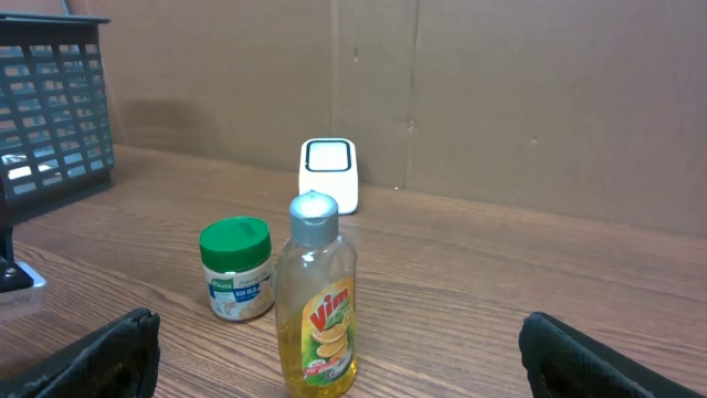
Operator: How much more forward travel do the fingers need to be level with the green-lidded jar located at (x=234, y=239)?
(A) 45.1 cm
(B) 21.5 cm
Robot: B
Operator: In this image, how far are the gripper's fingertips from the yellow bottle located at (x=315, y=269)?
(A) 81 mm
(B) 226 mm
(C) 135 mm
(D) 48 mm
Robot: C
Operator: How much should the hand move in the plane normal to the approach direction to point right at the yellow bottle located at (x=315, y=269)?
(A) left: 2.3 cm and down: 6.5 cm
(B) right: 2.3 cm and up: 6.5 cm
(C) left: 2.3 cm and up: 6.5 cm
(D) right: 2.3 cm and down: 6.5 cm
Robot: A
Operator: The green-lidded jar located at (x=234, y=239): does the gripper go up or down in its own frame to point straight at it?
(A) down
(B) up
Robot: A
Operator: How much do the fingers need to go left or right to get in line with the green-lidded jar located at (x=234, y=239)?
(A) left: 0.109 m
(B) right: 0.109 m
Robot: A
